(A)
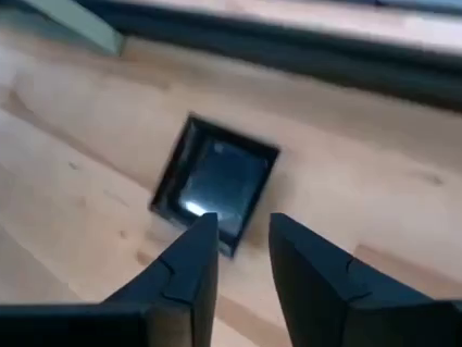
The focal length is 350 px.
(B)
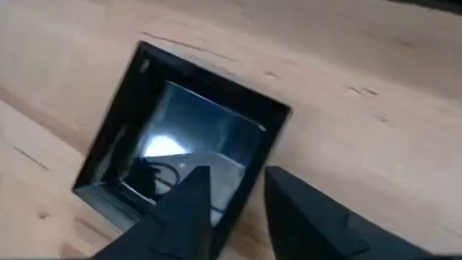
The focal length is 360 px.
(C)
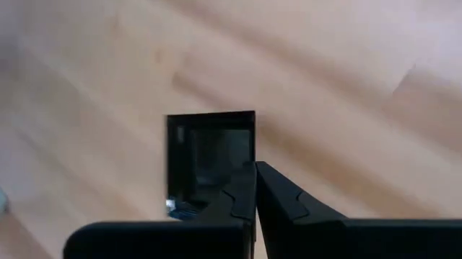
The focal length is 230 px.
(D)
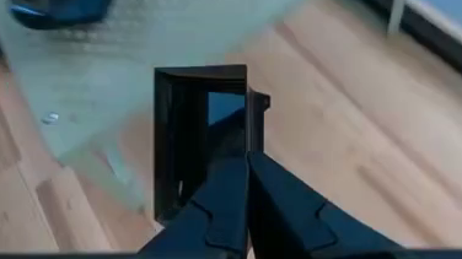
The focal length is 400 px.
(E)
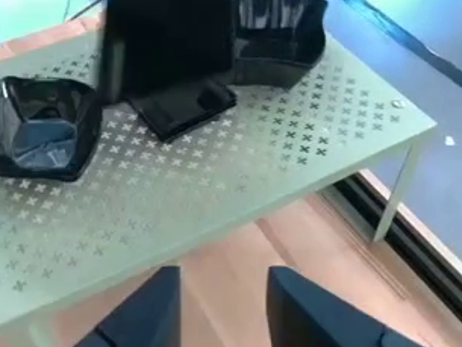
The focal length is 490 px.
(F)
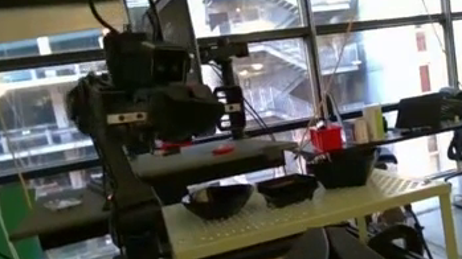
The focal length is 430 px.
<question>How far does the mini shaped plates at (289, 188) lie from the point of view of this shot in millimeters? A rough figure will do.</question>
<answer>525mm.</answer>
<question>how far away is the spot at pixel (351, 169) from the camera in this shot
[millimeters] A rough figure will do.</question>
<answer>528mm.</answer>
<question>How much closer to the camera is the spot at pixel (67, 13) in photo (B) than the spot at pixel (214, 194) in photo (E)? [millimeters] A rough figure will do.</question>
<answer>144mm.</answer>
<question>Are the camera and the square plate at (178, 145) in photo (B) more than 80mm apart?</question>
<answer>Yes.</answer>
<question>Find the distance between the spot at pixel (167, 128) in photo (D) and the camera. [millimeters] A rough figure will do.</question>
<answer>146mm.</answer>
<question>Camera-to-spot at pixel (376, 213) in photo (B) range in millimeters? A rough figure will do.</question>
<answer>110mm.</answer>
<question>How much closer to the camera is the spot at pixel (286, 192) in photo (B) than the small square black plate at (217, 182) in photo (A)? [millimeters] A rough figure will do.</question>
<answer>116mm.</answer>
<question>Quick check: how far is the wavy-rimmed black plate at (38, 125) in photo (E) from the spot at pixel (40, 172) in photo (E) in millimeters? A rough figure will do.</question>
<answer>44mm.</answer>
